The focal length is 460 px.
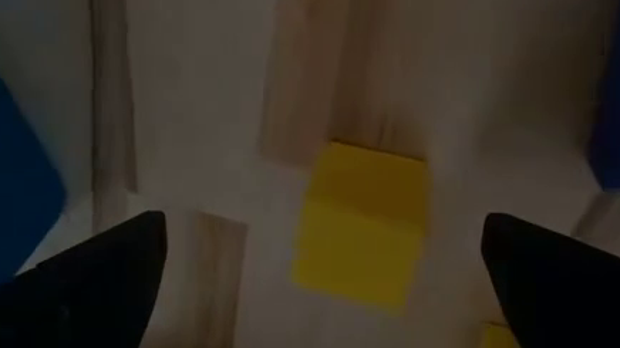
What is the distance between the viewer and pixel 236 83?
0.425 ft

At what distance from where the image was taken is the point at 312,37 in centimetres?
11.8

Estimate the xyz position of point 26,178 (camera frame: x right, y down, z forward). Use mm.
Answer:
(-97, 1, 152)

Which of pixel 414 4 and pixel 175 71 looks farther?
pixel 175 71

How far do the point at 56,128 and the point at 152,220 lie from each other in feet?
0.26

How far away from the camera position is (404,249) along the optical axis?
0.360 ft

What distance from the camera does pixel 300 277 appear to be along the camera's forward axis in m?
0.12

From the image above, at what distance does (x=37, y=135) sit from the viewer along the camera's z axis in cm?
15.7

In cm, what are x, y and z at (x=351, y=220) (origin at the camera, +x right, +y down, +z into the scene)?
(1.0, 1.1, 11.0)

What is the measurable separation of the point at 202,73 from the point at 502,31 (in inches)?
3.11

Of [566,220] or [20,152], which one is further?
[20,152]

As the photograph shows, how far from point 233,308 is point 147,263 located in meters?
0.09

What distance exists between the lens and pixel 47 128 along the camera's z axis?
15.5 centimetres

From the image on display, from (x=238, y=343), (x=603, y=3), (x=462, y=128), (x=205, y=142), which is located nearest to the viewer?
(x=603, y=3)

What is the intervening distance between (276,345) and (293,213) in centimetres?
6.8

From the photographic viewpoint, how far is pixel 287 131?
0.13 meters

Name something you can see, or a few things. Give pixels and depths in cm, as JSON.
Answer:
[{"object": "yellow cube", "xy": [364, 223], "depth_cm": 10.9}]

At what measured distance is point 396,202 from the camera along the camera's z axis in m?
0.12
